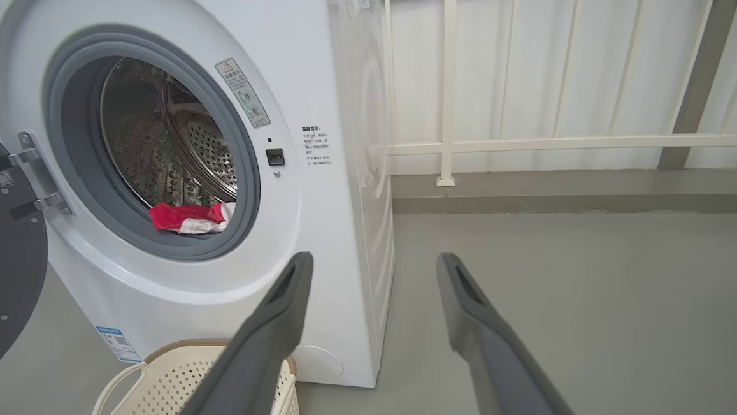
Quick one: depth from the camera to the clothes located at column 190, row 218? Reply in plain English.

From the viewpoint of this photo, the clothes located at column 190, row 218 is 57.7 centimeters away.

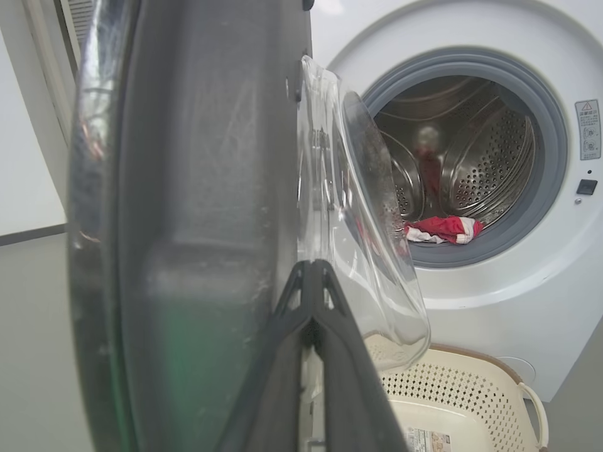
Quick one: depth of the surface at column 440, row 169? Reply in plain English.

From the viewpoint of this photo, the surface at column 440, row 169 is 79.7 centimeters away.

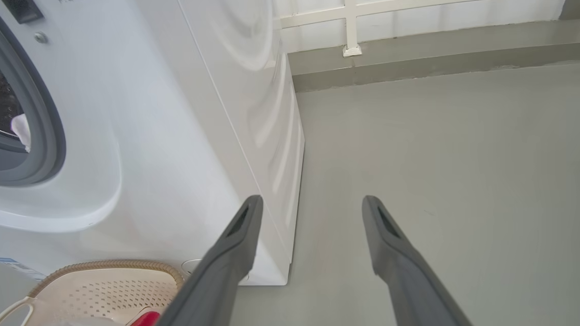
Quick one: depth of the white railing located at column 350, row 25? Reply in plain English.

From the viewpoint of this photo, the white railing located at column 350, row 25 is 101.0 centimeters away.

